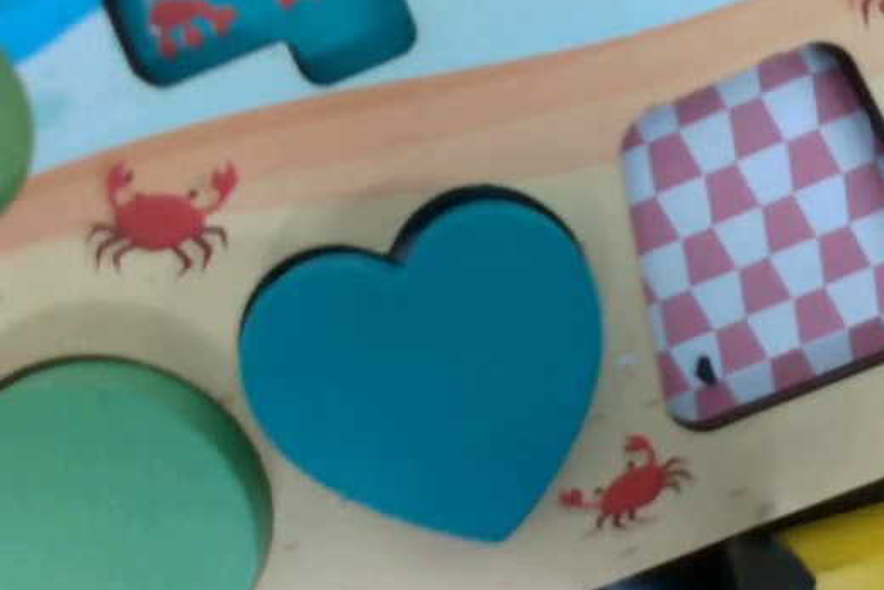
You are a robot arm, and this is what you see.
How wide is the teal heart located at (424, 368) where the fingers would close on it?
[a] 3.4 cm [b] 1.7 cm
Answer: a
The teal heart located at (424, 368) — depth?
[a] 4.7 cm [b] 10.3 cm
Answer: b
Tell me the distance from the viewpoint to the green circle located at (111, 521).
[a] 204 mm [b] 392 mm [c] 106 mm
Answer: c
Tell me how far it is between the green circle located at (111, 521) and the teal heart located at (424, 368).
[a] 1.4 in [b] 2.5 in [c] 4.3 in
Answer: a
